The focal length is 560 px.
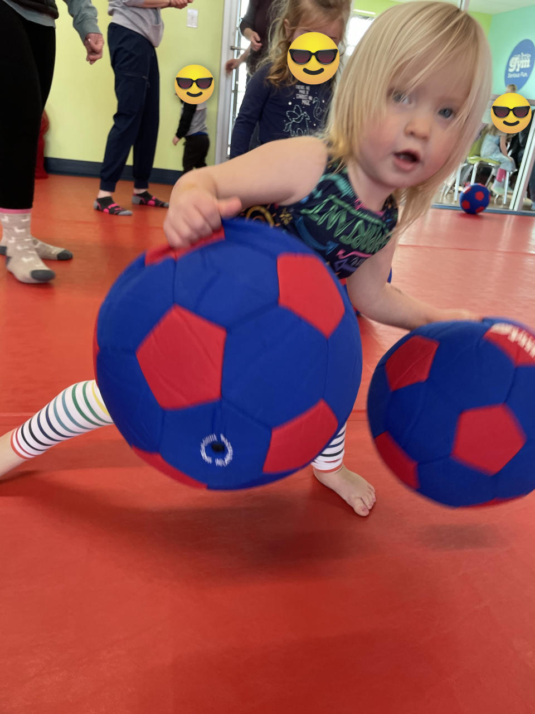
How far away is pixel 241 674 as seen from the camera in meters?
0.69

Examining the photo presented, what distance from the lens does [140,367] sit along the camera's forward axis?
0.65 meters

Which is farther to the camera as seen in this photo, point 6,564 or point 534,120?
point 534,120

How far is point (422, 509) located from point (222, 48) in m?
5.01

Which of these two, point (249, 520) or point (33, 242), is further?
point (33, 242)

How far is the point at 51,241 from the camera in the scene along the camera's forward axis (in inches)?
99.7

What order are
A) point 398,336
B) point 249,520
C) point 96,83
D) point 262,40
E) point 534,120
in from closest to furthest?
1. point 249,520
2. point 398,336
3. point 262,40
4. point 96,83
5. point 534,120

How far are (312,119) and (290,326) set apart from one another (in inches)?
73.2

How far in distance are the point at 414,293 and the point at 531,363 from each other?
1.54 m

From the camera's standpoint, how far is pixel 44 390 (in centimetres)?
127

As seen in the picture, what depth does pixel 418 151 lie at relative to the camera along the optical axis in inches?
33.7

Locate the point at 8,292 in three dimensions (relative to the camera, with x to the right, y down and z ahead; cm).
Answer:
(-84, -21, 181)

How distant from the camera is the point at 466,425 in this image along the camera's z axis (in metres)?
0.82

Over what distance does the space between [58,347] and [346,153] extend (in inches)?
37.0

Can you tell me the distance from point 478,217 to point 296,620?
5653mm

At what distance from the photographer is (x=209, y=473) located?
663 millimetres

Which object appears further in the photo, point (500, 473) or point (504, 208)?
point (504, 208)

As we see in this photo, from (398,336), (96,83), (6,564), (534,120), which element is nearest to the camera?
(6,564)

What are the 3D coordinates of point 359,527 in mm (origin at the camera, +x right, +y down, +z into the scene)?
(161, 300, 982)

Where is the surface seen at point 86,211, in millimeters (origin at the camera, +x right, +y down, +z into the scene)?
(-1079, -870, 3336)

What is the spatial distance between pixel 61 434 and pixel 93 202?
3.05 m

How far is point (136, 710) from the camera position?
63 cm

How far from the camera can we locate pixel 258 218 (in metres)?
0.99
